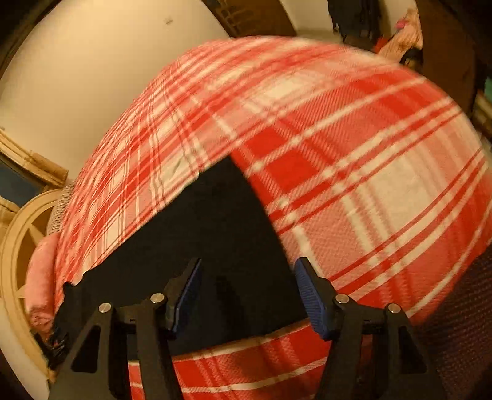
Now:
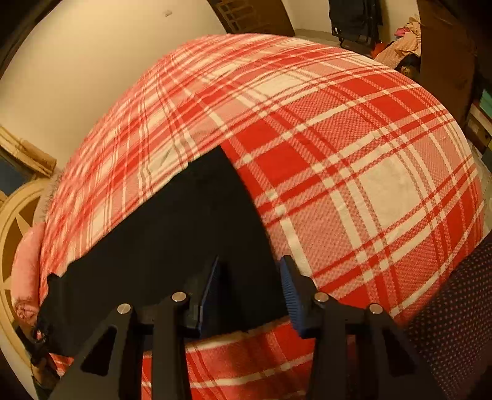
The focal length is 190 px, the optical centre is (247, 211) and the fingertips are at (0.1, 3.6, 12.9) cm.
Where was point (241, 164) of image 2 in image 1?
[252, 172]
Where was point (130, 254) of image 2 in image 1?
[146, 262]
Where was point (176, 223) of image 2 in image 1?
[190, 232]
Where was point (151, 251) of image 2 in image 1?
[166, 260]
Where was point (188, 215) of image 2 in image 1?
[201, 224]
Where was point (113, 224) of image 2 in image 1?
[128, 234]
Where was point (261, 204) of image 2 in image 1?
[272, 212]
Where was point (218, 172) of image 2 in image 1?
[229, 180]
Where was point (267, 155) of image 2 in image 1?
[277, 161]
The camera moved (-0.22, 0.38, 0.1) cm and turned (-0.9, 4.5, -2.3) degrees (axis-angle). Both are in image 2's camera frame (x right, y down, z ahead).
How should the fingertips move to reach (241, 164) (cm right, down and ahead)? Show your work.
In image 1: (252, 172)
Lens distortion: small
Without the rotation = (252, 172) rotated by (0.9, -4.5, 2.3) degrees = (239, 169)
Parallax in y = 169 − 164 = 5 px, too small to triangulate
Depth by eye ≈ 15.8 cm
Right of the camera = (x − centre x) × depth / focal length = (241 − 247) × 15.8 / 190 = -0.5 cm
Down from the camera = (y − centre y) × depth / focal length = (164 − 211) × 15.8 / 190 = -3.9 cm
From the fingertips = (right, down, depth) − fingertips = (-0.5, -3.9, 15.8) − (0.1, 3.6, 12.9) = (-0.6, -7.5, 2.9) cm
Between the fingers? no
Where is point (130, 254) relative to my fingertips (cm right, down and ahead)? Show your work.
In image 1: (146, 262)
Lens distortion: too large to triangulate
Depth by eye ≈ 17.5 cm
Right of the camera ≈ -12.8 cm
Down from the camera ≈ 4.6 cm
From the fingertips = (right, down, depth) − fingertips = (-12.8, 4.6, 17.5) − (0.1, 3.6, 12.9) = (-12.9, 1.0, 4.6) cm
Between the fingers? no
